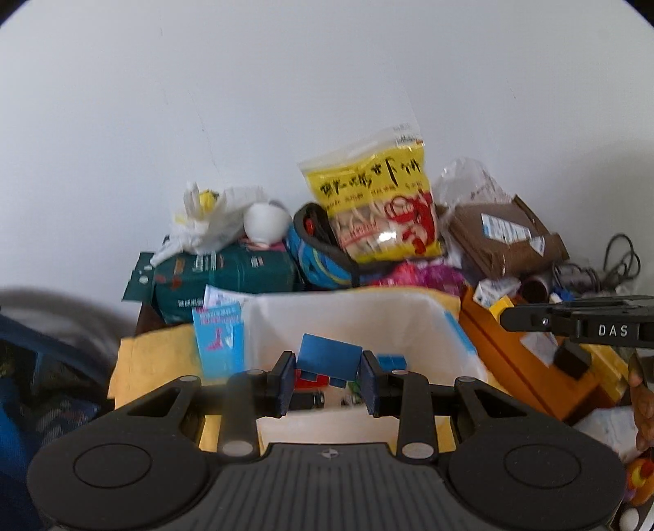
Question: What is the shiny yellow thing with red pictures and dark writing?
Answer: It is a plastic package, seemingly of food.

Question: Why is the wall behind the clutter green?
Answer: It isn't green; it's white.

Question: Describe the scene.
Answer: A black gripper reaches toward a cluttered pile of household items against a plain wall. It holds a blue block above an open white bin. Around the bin are packages, bags, boxes and a cable.

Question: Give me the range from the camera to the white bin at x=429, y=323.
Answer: ~16.9 inches

